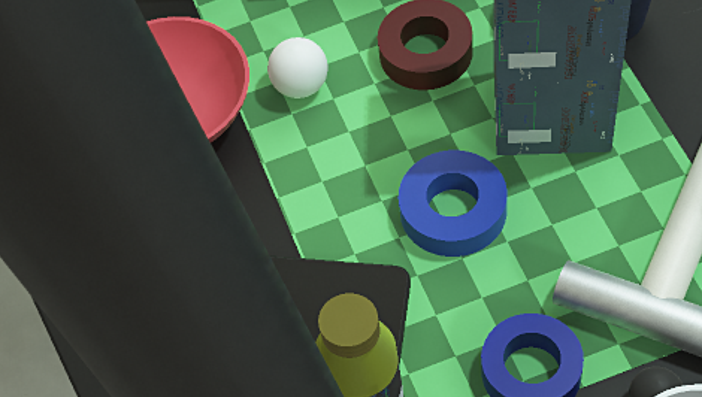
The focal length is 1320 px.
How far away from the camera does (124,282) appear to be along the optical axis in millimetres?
331

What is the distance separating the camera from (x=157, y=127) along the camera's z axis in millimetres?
314

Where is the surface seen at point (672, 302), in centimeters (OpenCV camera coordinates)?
(18.1, 5.9, 74.9)

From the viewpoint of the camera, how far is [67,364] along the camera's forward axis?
0.793 meters

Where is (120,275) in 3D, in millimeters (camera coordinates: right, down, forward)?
(-58, 19, 328)

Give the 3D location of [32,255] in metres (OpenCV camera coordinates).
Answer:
(-0.078, 0.014, 0.320)

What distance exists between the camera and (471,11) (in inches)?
35.87

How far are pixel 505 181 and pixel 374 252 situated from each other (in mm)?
96

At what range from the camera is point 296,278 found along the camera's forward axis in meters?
0.801

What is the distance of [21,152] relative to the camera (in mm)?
291

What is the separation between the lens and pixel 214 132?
83.6 centimetres

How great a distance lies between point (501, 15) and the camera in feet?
2.398

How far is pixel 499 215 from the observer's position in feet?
2.619
